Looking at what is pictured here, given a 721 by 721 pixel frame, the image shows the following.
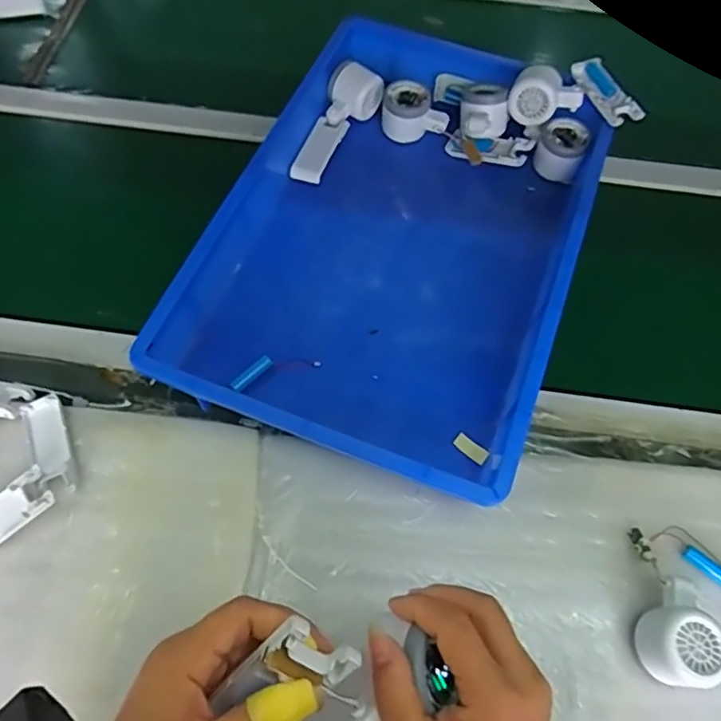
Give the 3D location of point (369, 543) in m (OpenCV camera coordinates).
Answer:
(0.009, 0.171, 0.553)

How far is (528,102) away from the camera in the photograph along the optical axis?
71.3 centimetres

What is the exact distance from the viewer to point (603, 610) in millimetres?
514

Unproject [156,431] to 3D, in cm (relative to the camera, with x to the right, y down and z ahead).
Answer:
(-20.1, 7.1, 58.6)

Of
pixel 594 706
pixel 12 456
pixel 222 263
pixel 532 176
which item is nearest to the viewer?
pixel 594 706

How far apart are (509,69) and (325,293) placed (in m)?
0.378

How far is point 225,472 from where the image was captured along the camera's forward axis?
0.567 metres

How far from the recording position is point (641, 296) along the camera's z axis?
0.754 meters

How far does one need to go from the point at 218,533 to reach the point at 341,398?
0.175 metres

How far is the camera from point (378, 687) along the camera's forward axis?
302 millimetres

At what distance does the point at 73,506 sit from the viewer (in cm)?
54.4

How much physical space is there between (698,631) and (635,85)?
29.45 inches

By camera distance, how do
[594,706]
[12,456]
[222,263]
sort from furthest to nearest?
[222,263], [12,456], [594,706]

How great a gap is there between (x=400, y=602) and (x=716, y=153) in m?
0.806

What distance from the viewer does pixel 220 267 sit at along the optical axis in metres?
0.659

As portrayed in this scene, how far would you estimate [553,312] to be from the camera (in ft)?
1.905

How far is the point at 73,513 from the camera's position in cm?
54.2

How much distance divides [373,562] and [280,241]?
36.5 cm

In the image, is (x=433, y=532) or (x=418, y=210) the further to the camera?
(x=418, y=210)

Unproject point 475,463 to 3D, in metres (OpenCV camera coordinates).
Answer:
(0.111, 0.100, 0.573)

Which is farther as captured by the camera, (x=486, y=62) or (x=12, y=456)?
(x=486, y=62)

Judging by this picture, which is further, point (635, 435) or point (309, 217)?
point (309, 217)

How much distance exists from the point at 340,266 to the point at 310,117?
20.6 cm
